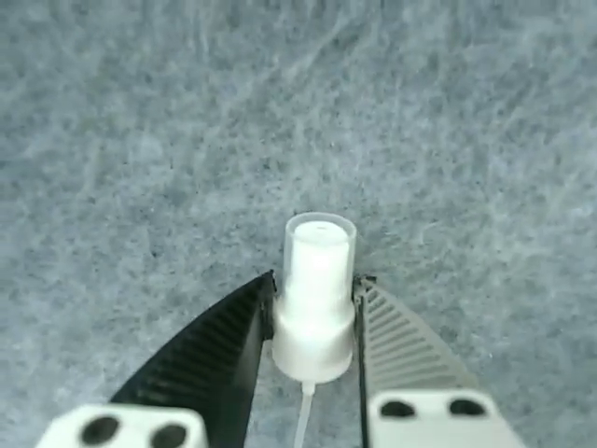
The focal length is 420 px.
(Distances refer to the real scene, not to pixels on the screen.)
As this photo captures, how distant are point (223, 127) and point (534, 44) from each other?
75 millimetres

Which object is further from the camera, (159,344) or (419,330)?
(159,344)

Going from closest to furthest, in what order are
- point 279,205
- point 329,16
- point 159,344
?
point 329,16 → point 279,205 → point 159,344

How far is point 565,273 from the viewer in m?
0.120

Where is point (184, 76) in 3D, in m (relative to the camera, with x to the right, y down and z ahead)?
(-0.028, -0.036, 0.102)

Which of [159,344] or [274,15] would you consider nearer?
[274,15]

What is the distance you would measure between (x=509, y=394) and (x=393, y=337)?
71 mm

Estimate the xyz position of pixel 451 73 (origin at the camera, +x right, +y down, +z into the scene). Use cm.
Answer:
(3.6, -3.5, 9.9)

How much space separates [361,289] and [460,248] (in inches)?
1.18

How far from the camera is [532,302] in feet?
0.411

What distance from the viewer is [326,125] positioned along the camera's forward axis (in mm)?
106

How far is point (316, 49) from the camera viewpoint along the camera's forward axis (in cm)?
9.8

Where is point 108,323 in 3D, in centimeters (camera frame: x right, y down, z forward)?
(-6.2, 3.2, 13.8)

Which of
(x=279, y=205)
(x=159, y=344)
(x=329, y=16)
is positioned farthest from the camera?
(x=159, y=344)

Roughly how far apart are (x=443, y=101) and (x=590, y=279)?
69 mm

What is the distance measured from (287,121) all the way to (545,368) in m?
0.113

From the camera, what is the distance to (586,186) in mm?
109

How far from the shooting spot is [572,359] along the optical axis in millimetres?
134

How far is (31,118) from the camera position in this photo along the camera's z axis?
109 mm

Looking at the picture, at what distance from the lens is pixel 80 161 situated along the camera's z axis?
4.47 inches

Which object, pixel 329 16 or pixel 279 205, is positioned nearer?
pixel 329 16

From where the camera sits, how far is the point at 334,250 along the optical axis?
0.106 metres

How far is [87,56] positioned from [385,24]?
0.232 feet
